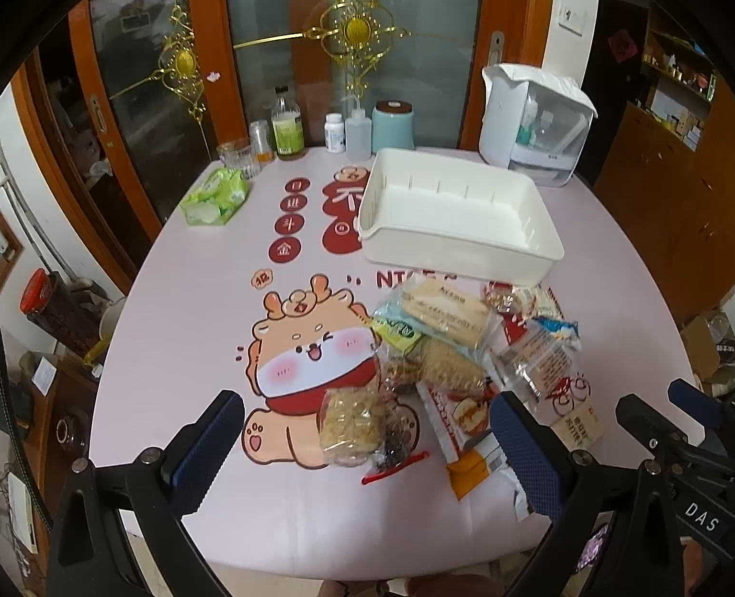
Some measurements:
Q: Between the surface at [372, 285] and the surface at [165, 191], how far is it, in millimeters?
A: 857 mm
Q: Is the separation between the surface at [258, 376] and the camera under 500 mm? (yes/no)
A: yes
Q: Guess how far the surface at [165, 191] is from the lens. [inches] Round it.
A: 31 in
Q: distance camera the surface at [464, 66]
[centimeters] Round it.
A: 54 cm
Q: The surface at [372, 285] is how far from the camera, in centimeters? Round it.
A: 42 cm
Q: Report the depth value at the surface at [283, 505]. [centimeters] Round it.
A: 25 cm
